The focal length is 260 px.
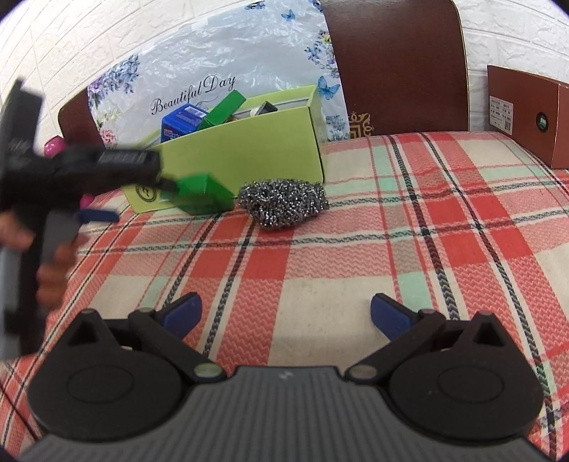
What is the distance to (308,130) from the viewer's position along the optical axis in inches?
9.44

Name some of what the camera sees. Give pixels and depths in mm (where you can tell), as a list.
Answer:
- small green box (205, 194): 238 mm
- brown carton (526, 114)
- flowered plastic bag (213, 64): 346 mm
- brown headboard (398, 64): 306 mm
- steel scourer (285, 204): 220 mm
- lime box (249, 149): 260 mm

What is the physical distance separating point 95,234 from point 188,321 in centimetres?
34.4

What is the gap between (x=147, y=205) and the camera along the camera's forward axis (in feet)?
1.09

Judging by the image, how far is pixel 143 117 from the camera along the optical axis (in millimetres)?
410

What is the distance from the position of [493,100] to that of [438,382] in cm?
45.9

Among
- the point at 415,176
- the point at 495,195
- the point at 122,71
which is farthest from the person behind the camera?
the point at 122,71

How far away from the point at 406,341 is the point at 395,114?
1.250ft

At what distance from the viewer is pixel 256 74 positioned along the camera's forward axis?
0.35 meters

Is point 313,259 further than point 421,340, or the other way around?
point 313,259

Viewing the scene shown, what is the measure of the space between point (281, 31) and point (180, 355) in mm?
406

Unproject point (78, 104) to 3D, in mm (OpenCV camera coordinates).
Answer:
(-467, -286, 405)

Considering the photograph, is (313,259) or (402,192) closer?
(313,259)

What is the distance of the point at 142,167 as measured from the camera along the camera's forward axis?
16.7cm

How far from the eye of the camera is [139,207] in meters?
0.34

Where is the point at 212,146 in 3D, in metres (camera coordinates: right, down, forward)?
(-0.078, -0.090, 0.263)

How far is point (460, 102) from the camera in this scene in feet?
1.03

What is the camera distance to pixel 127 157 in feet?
0.52
